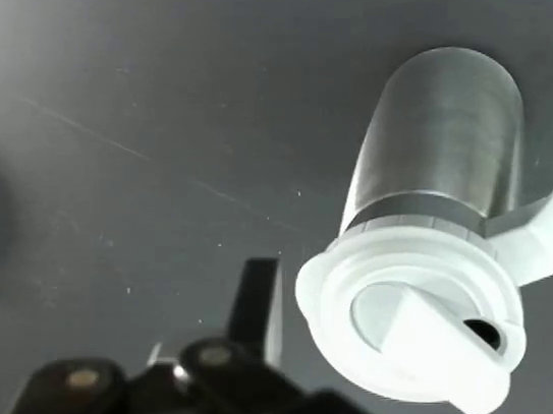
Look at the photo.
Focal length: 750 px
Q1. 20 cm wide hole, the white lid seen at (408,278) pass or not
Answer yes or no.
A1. yes

